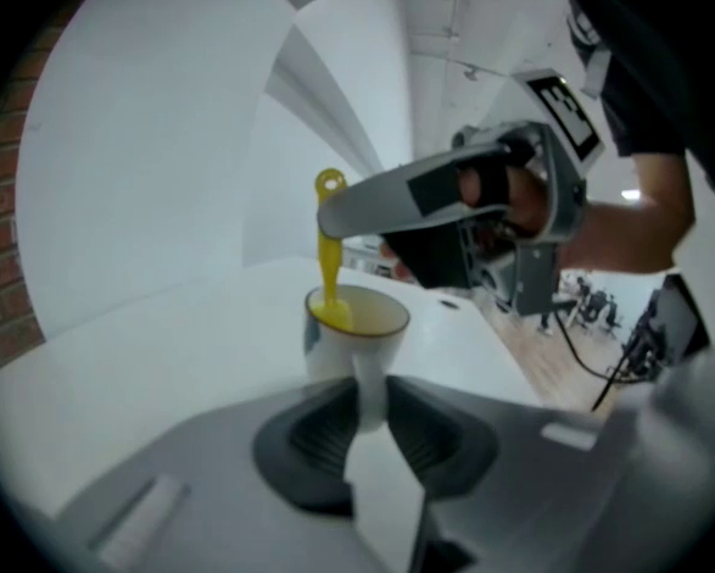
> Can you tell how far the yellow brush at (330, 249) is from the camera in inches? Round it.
4
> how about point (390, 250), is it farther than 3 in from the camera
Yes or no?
Yes.
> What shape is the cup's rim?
Round
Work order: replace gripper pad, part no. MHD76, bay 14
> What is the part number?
The part number is MHD76.
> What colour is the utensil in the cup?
Yellow
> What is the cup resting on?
A white tabletop
